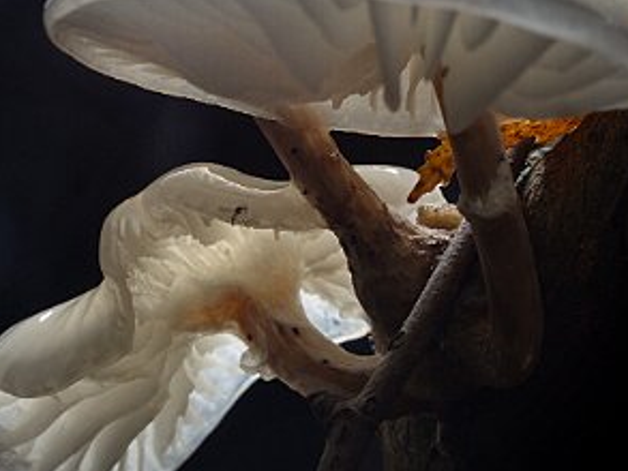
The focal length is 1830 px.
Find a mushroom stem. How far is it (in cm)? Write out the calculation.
Position in the image: (500, 249)
Opposite edges: (440, 86), (524, 377)
Apparent size = sqrt((524 - 440)**2 + (377 - 86)**2) = 303 px
Actual size ~ 3.1 cm
Distance = focal length * actual size / apparent size = 1830 * 3.1 / 303 = 18.7 cm
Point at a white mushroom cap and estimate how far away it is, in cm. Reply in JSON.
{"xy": [374, 13], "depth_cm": 17.3}
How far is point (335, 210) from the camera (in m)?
0.207
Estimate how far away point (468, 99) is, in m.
0.181
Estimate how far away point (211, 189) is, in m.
0.214
